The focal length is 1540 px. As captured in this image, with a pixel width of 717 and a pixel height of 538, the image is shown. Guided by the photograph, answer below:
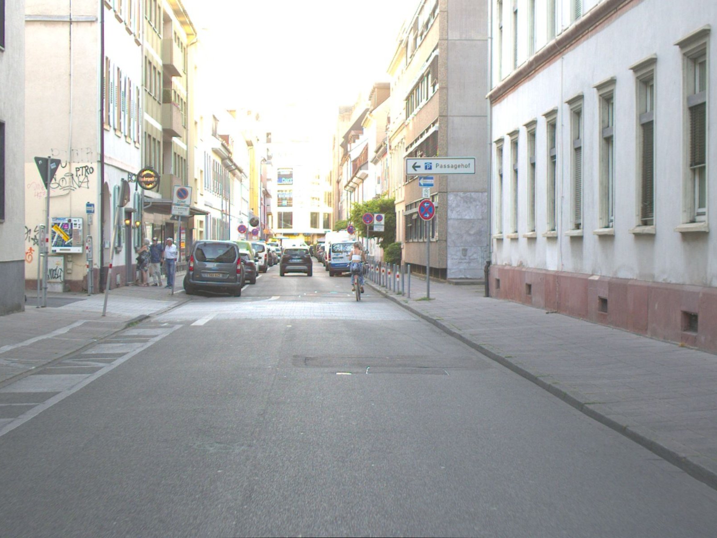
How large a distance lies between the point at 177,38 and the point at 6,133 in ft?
135

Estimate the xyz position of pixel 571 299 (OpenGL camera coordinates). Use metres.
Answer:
(4.49, -0.63, -32.37)

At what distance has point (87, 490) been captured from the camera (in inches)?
385

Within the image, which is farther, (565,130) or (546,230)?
(546,230)

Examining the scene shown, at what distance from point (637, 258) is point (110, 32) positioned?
2373 centimetres

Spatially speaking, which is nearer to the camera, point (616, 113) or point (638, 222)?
point (638, 222)

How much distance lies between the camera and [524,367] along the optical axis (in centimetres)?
2048

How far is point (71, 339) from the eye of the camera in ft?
87.3

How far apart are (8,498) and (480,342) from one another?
16552 millimetres

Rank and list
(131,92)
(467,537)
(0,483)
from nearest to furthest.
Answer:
(467,537) → (0,483) → (131,92)

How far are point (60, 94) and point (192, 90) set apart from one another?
1122 inches

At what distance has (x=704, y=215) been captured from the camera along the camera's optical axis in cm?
2188

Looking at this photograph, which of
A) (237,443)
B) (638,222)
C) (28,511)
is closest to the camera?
(28,511)

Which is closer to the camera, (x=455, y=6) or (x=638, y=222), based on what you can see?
(x=638, y=222)

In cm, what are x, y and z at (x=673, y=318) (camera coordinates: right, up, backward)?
(472, -74, -2312)

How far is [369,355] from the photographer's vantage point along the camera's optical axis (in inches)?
876

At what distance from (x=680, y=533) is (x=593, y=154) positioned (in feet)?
74.2

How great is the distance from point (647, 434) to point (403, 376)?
6391 mm

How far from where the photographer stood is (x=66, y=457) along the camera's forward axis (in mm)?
11410

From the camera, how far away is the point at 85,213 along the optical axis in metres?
45.4

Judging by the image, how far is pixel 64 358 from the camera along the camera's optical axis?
2259cm

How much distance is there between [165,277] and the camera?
54.6m

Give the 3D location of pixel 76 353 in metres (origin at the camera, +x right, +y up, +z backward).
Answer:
(-4.28, -1.28, -23.28)
